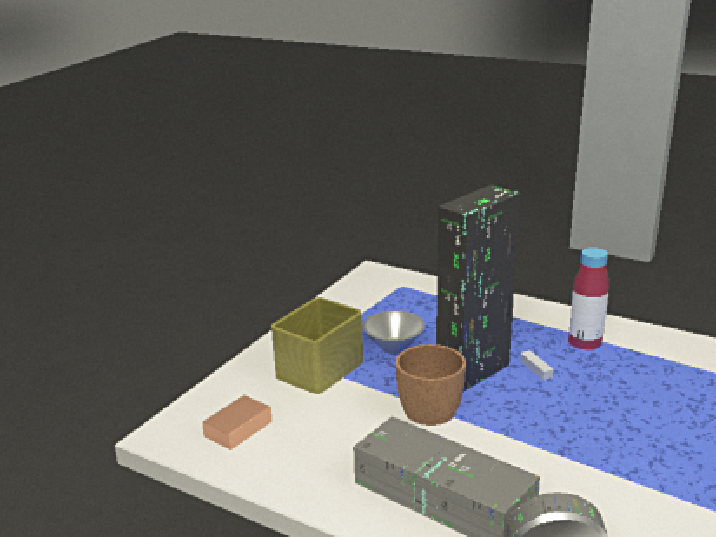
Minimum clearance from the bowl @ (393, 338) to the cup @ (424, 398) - 2.9 inches
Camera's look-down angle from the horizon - 25 degrees
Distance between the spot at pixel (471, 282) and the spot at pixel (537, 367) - 6.3 inches
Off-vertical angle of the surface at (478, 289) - 0 degrees
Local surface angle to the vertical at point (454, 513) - 0 degrees
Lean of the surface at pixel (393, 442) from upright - 90 degrees
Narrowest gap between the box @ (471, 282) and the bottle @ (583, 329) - 3.8 inches
